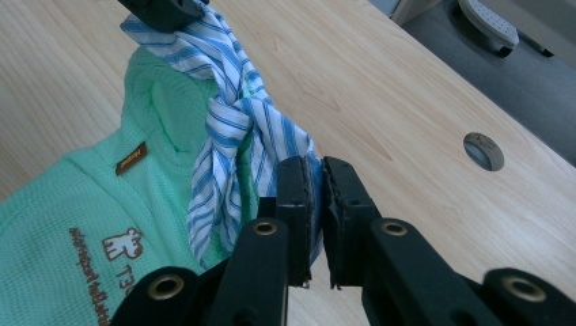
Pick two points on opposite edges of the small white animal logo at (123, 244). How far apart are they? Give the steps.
Actual size ≈ 1.6 cm
Edges: (120, 235), (129, 257)
Apparent size = √((129 − 120)² + (257 − 235)²) = 24 px
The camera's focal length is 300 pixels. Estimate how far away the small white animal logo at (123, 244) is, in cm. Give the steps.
Distance = focal length × actual size ÷ apparent size = 300 × 1.6 ÷ 24 = 20.0 cm
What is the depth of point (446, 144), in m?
0.315
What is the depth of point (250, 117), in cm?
10.2
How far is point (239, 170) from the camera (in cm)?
11.3
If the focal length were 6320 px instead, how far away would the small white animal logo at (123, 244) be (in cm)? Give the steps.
Distance = focal length × actual size ÷ apparent size = 6320 × 1.6 ÷ 24 = 421.3 cm
